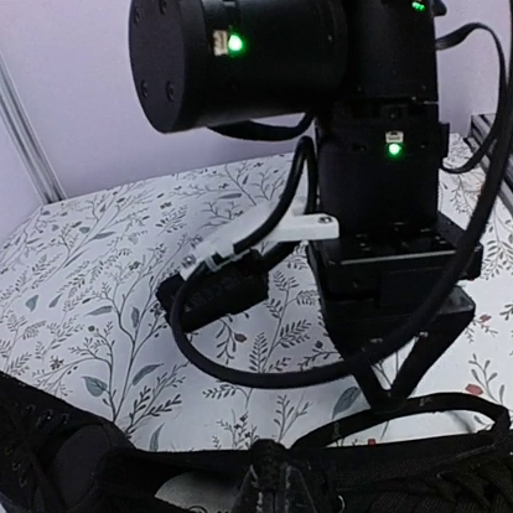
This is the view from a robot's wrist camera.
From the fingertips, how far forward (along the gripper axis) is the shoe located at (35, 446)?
Roughly 8.1 cm.
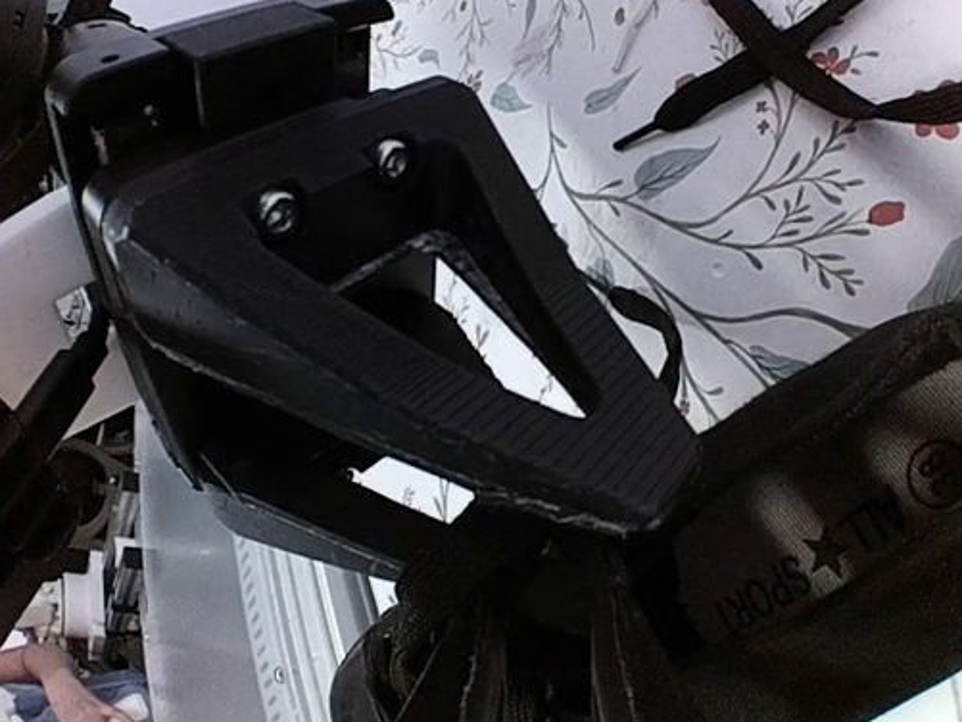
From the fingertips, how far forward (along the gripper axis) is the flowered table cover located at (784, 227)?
Roughly 8.9 cm.
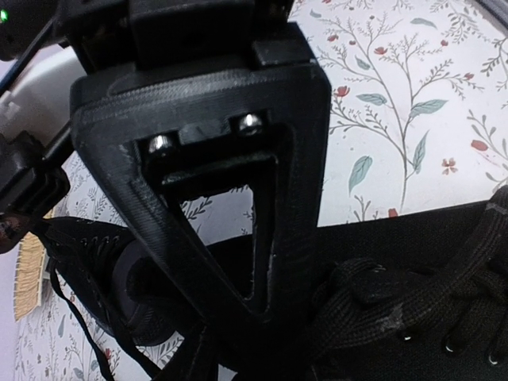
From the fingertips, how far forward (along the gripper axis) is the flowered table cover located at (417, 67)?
Roughly 12.5 cm.
